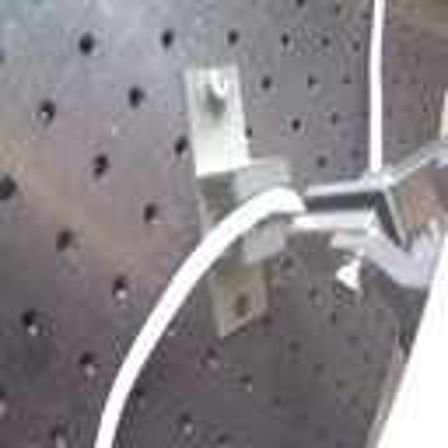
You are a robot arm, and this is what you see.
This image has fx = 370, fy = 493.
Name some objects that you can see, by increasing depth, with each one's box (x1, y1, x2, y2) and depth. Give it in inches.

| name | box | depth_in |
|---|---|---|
| metal mounting bracket | [182, 66, 290, 340] | 5.3 |
| silver screw | [206, 70, 231, 102] | 6.0 |
| white cable | [368, 0, 385, 172] | 8.7 |

